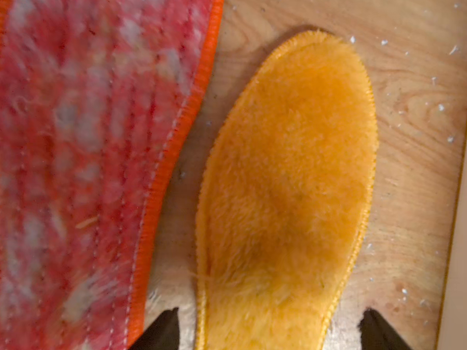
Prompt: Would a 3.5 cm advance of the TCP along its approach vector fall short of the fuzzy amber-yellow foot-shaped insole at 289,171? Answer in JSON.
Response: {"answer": true}

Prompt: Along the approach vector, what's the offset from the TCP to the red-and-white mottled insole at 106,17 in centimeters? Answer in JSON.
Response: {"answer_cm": 5.4}

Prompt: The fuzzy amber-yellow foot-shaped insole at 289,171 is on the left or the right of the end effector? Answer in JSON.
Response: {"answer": "right"}

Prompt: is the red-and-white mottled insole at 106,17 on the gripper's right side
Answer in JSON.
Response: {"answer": false}

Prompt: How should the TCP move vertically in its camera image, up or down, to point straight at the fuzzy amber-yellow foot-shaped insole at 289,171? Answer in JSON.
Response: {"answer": "up"}

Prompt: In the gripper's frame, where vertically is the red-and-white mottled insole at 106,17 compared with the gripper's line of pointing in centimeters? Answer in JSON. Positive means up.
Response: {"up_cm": 9.2}

